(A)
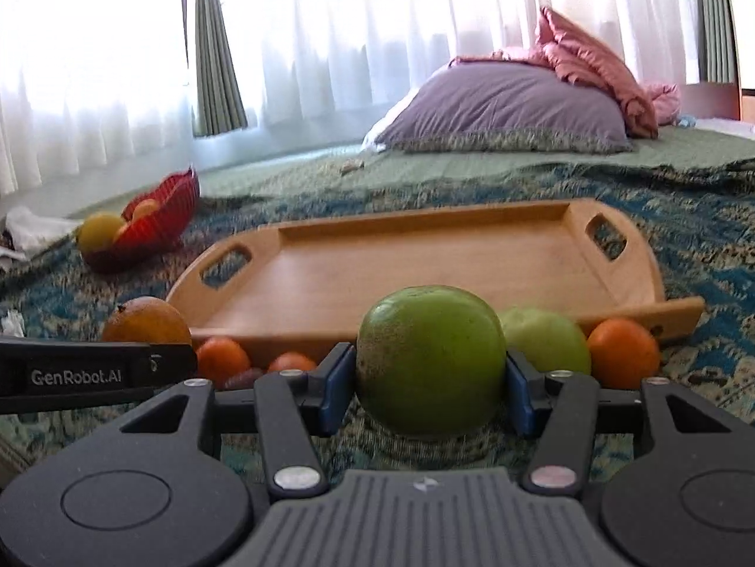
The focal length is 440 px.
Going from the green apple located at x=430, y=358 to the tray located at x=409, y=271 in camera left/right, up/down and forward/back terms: 1.5 cm left, 0.8 cm up and 25.0 cm forward.
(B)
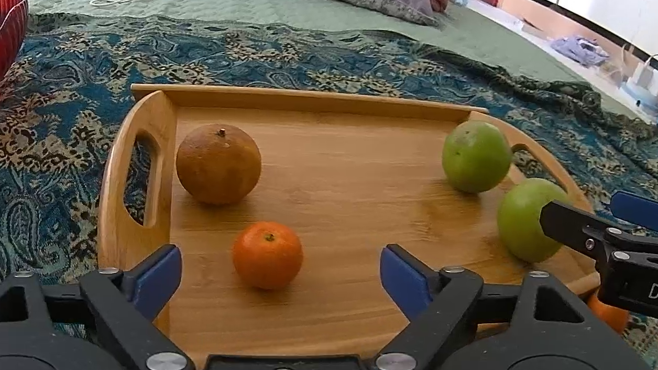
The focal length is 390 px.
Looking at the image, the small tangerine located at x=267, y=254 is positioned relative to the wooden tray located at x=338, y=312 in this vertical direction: up.
